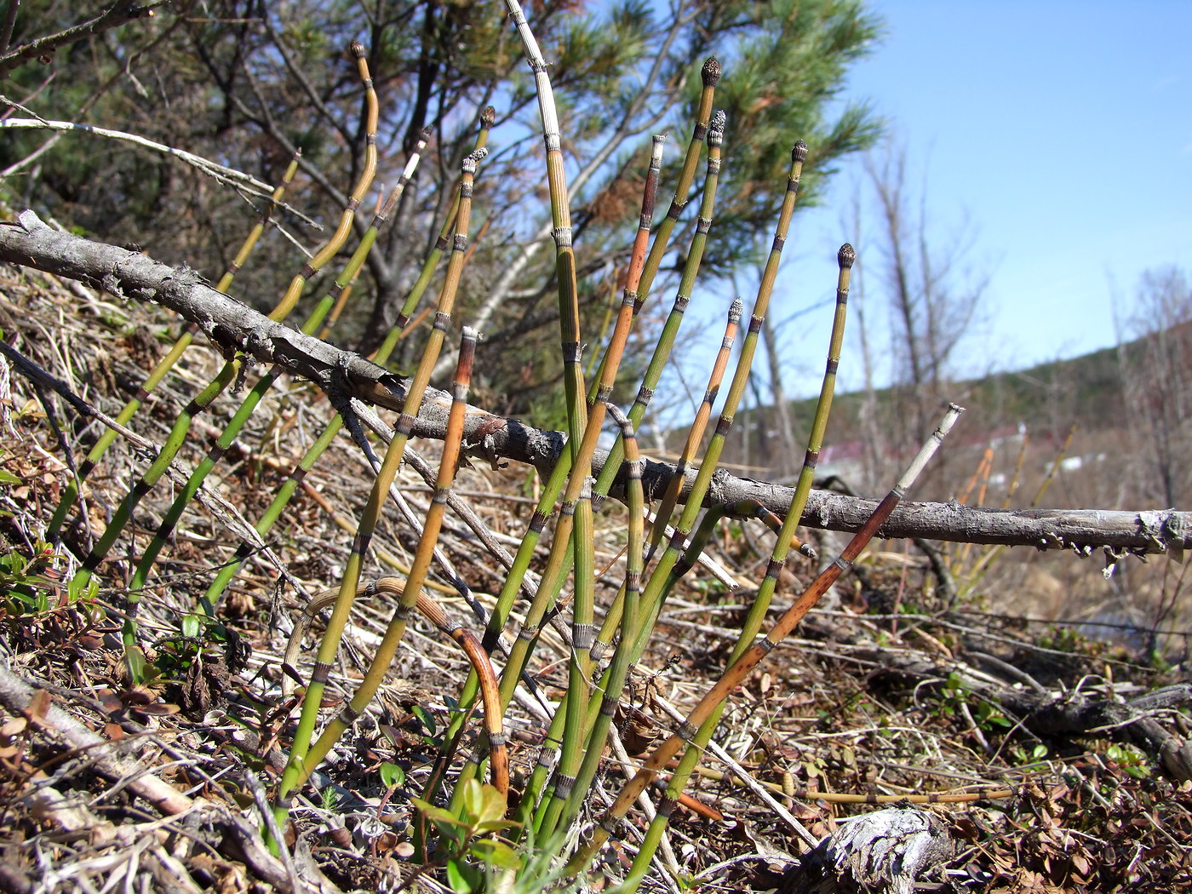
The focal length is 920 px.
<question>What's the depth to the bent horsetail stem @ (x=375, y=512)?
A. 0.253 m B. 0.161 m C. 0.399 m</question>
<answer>C. 0.399 m</answer>
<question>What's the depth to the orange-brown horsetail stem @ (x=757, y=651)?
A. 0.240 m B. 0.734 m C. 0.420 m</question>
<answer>C. 0.420 m</answer>
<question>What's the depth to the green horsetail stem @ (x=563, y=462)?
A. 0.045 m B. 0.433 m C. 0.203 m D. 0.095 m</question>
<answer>B. 0.433 m</answer>
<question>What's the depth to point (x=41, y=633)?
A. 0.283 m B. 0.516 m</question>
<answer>B. 0.516 m</answer>
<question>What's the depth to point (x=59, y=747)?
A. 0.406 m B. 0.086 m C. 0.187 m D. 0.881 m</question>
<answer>A. 0.406 m</answer>
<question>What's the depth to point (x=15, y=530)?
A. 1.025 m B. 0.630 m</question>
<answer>B. 0.630 m</answer>
